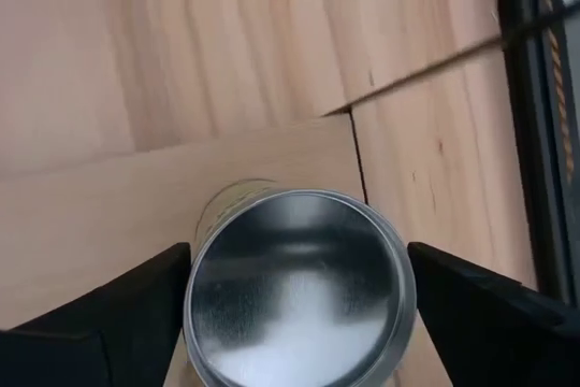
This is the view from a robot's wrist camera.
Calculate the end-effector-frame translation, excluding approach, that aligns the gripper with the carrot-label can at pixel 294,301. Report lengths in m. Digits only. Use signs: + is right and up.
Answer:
[-0.003, -0.009]
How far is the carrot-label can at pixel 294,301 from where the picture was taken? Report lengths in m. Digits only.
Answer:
0.102
